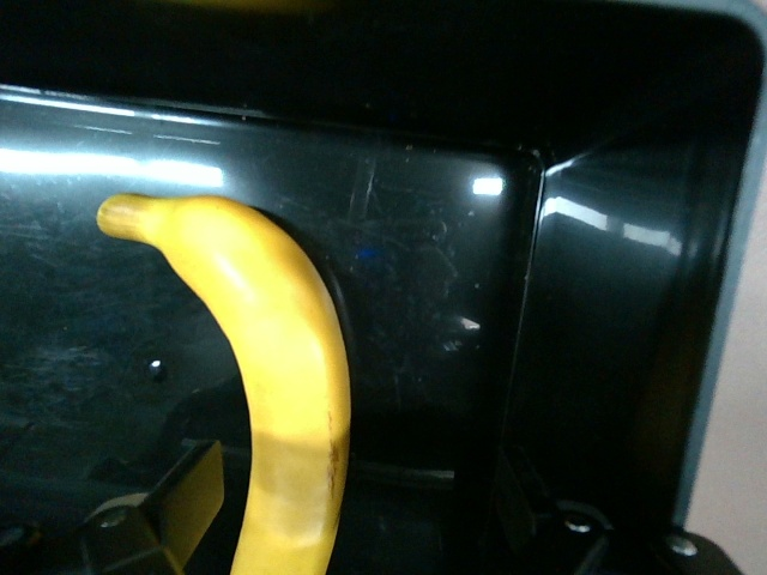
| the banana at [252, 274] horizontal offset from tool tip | 3.4 centimetres left |
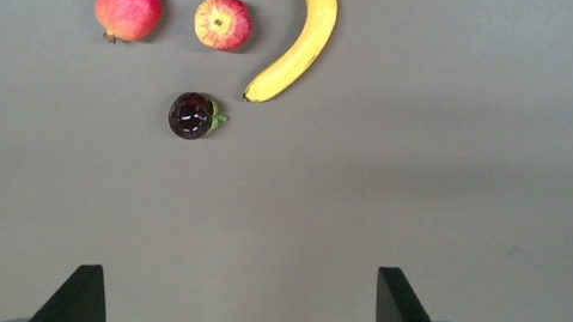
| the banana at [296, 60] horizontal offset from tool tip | 4.3 centimetres right |
